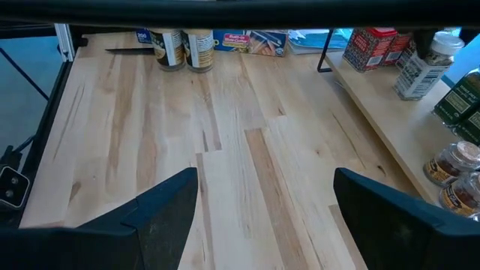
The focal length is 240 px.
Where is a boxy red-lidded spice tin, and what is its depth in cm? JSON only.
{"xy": [370, 40], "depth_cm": 43.2}
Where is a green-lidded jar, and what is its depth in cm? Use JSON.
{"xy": [459, 103], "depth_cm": 37.0}
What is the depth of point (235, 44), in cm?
55.5
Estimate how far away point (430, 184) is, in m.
0.33
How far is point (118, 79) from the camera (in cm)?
49.0
